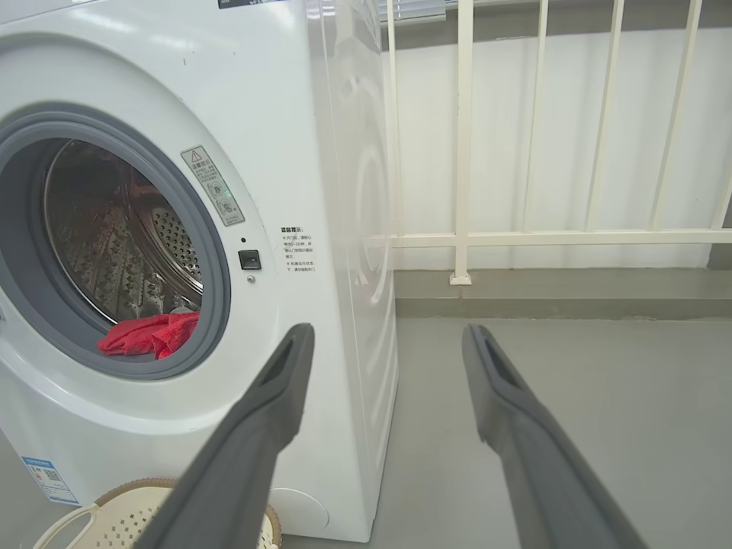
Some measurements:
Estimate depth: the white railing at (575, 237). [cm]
107.6 cm
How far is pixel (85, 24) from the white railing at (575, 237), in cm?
115.6 cm
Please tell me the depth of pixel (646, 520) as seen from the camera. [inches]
20.5 in
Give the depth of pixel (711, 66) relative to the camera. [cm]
92.6 cm
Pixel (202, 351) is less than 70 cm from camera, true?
yep
